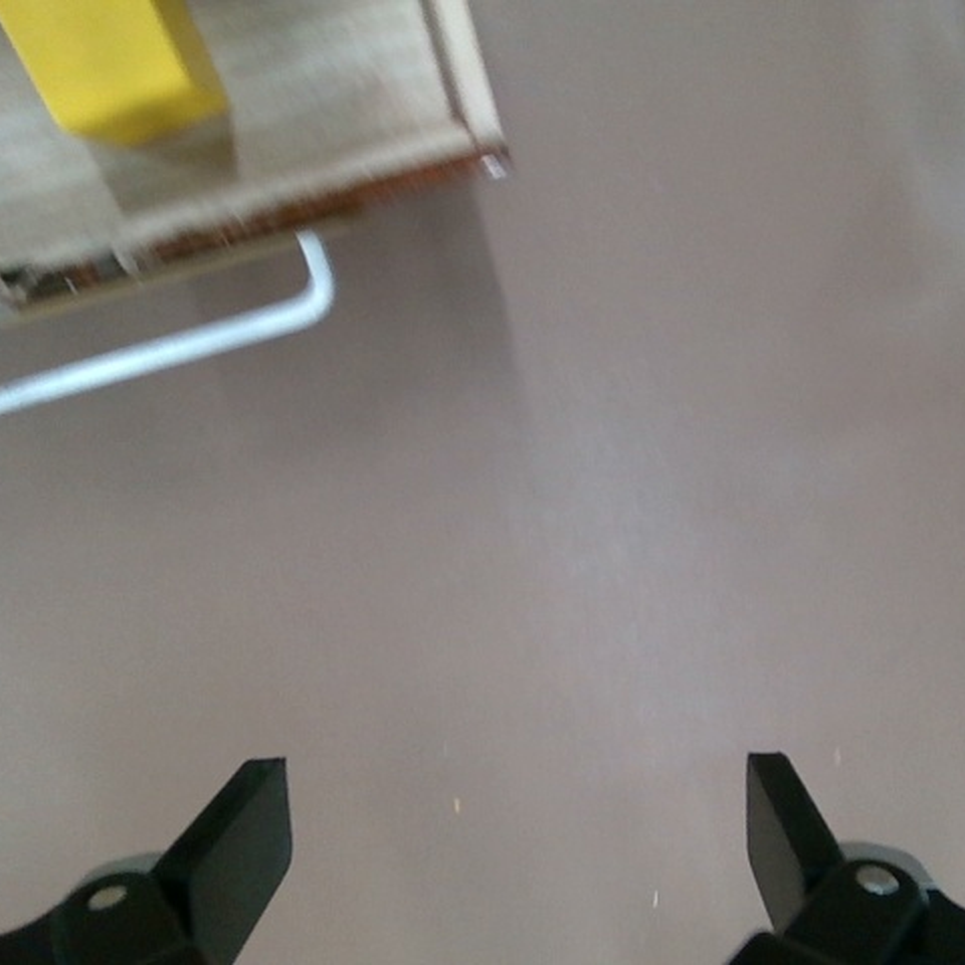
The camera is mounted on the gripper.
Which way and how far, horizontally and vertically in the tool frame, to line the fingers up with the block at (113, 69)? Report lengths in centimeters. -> left: 14.4 centimeters; up: 18.9 centimeters
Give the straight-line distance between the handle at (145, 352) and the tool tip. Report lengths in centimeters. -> ~27.2 centimeters
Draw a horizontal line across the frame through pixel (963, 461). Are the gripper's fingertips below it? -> yes
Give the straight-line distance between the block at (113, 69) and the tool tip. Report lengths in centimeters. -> ~26.8 centimeters
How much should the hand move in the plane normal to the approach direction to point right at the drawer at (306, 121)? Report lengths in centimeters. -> left: 9.6 centimeters; up: 19.1 centimeters
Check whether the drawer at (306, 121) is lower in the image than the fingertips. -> no
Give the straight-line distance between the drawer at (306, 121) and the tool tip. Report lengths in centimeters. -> ~27.9 centimeters
